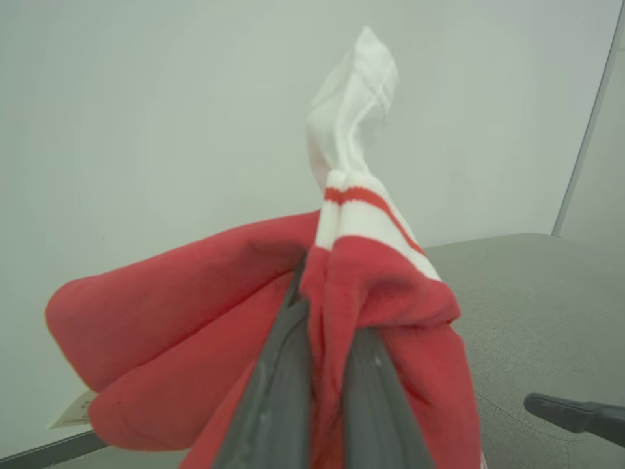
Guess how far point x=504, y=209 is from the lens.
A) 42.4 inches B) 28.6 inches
A)
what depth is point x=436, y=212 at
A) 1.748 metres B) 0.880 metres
B)
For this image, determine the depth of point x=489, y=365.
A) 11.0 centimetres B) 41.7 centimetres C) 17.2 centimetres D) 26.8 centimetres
B)
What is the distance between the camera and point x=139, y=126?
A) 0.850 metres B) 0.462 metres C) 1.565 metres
B)
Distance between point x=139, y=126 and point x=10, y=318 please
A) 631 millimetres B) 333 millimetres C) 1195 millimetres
B)
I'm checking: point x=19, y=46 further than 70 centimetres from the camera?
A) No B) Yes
A)
